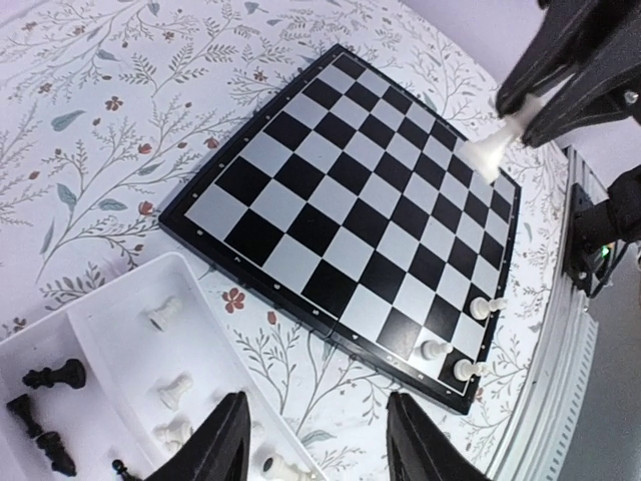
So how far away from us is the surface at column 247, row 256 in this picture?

approximately 0.23 m

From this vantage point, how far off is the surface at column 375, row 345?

approximately 0.23 m

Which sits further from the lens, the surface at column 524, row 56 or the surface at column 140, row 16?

the surface at column 140, row 16

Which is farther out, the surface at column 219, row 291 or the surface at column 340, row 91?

the surface at column 340, row 91

